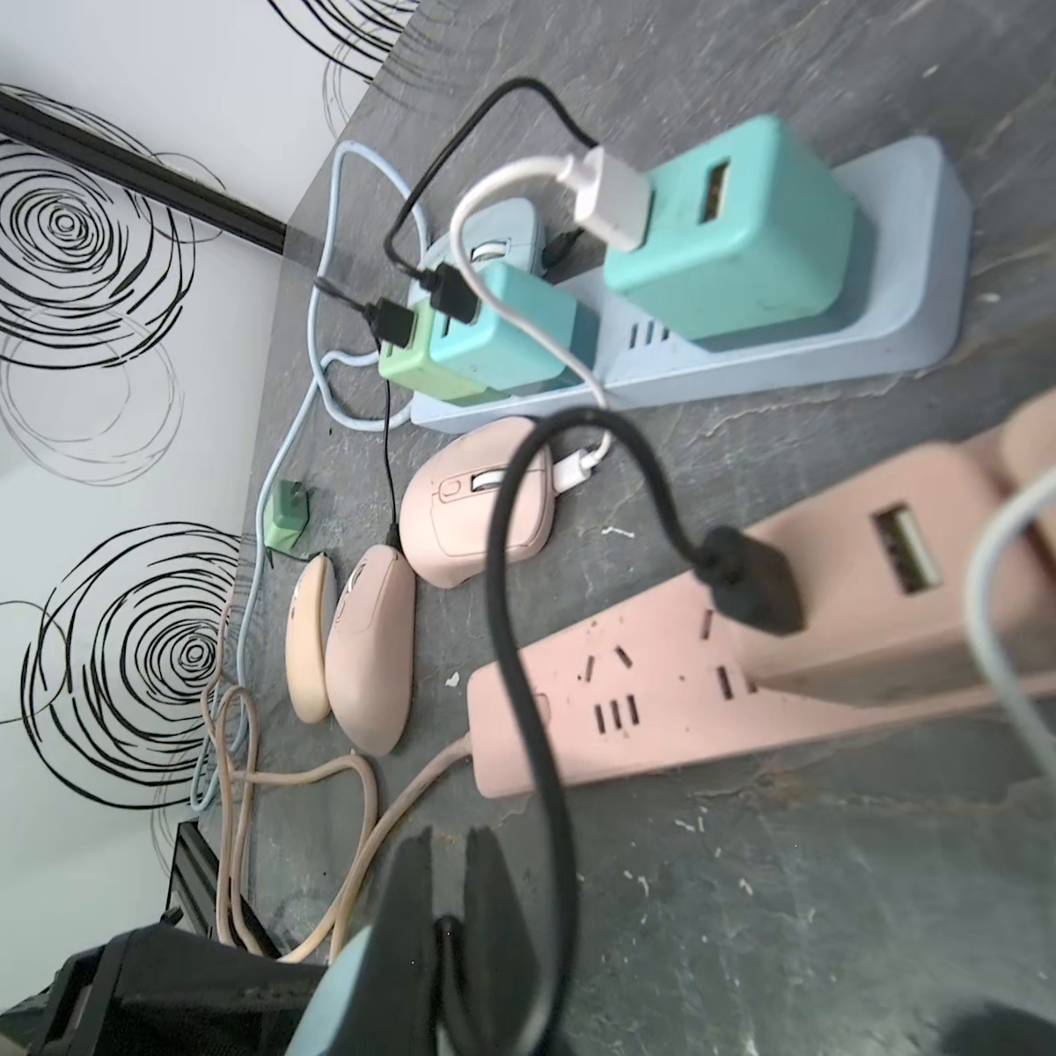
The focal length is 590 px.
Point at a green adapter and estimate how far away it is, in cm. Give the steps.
Pixel: (742, 258)
Edges: (684, 153), (772, 324)
Size in pixels = sqrt((772 - 684)^2 + (324 - 153)^2) = 192 px
True size: about 4.0 cm
Depth = focal length * true size / size in pixels = 590 * 4.0 / 192 = 12.3 cm
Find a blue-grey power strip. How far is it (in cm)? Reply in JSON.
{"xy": [889, 332], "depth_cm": 13.2}
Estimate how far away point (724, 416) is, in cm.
19.2
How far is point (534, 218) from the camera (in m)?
0.275
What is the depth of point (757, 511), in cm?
17.8
